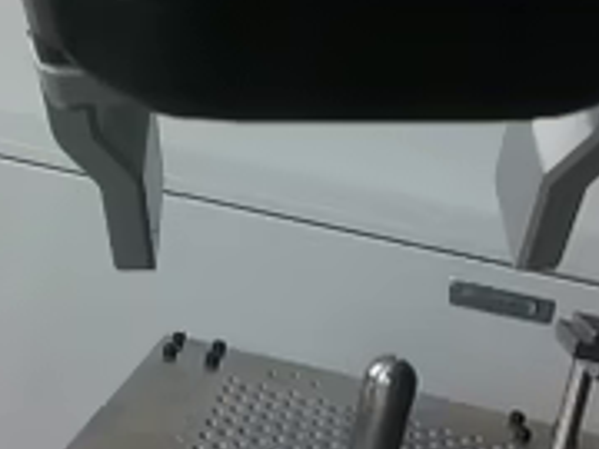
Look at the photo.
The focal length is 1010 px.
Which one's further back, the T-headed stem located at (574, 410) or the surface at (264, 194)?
surface at (264, 194)
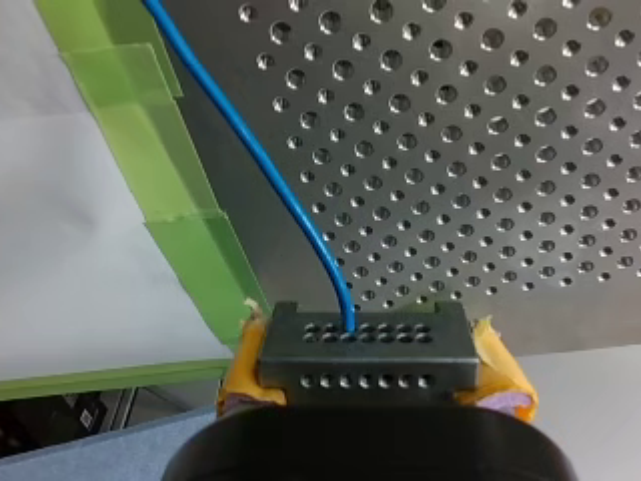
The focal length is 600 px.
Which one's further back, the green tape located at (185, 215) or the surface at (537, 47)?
green tape located at (185, 215)
